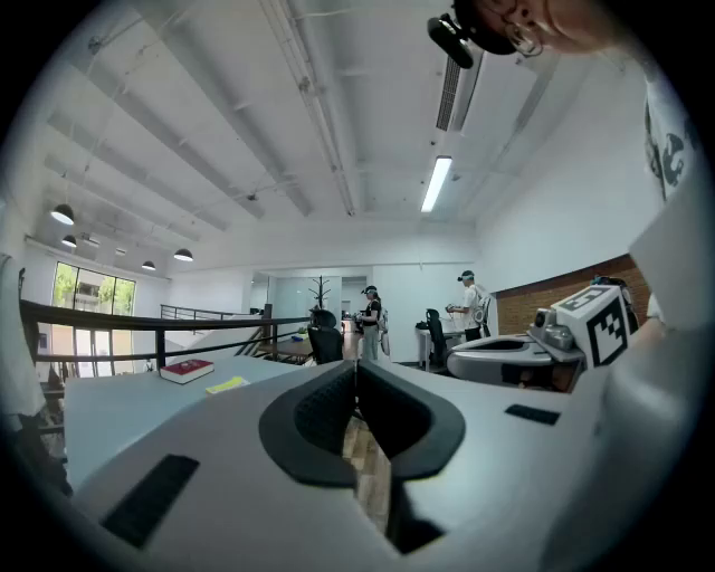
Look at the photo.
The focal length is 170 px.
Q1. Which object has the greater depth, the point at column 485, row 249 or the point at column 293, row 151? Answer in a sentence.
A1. The point at column 485, row 249 is farther.

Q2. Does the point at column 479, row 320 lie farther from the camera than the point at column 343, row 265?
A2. No

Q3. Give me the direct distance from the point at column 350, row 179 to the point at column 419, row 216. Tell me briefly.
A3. 1.93 meters

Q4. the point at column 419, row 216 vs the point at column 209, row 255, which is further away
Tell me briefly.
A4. Probably the point at column 209, row 255.

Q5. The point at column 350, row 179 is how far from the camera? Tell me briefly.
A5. Somewhere near 2.79 meters.

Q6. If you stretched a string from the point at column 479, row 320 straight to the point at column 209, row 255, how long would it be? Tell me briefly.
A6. Straight line: 7.03 meters.

